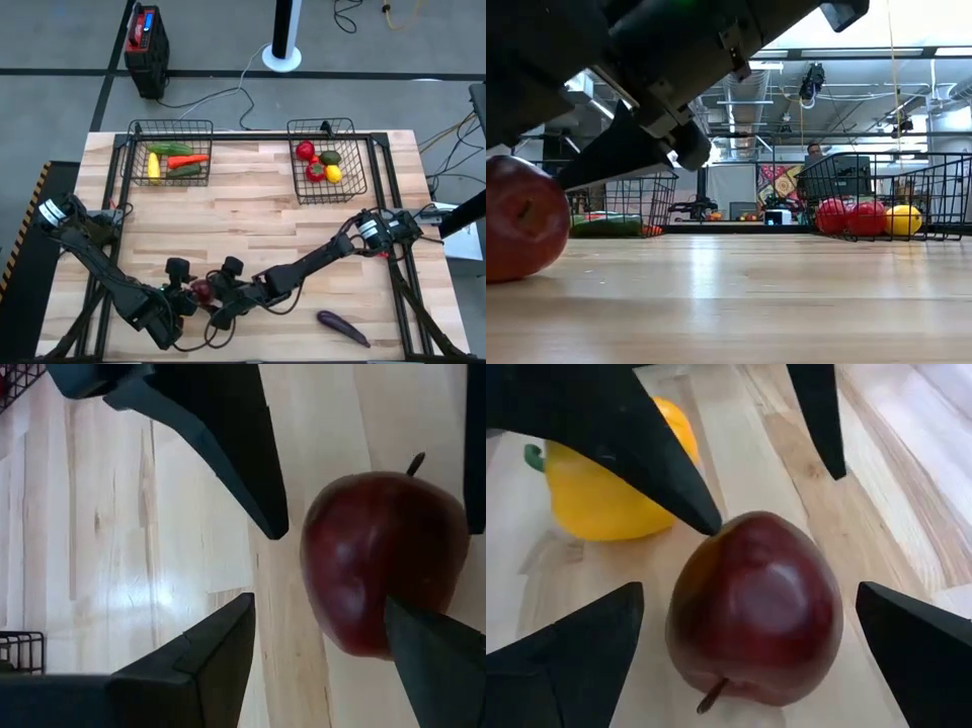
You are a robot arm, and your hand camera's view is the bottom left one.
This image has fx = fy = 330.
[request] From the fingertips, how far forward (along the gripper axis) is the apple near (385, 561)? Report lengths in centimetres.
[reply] Estimated 0.8 centimetres.
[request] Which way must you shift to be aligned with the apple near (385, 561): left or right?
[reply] Right, no doubt.
